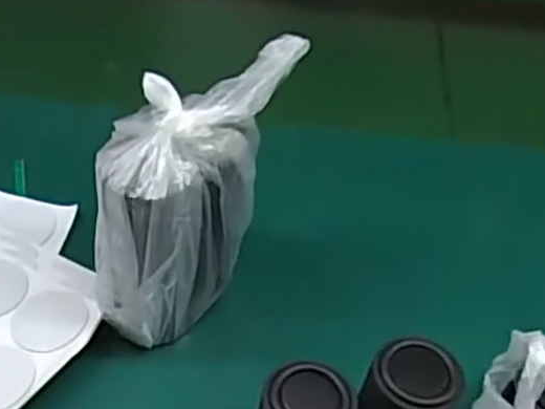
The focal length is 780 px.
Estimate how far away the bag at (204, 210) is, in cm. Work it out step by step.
Opposite edges: (271, 40), (166, 343)
Actual span ≈ 15.4 cm
Apparent span = √((271 - 166)² + (343 - 40)²) = 321 px
Depth = focal length · actual span / apparent span = 780 · 15.4 / 321 = 37.4 cm
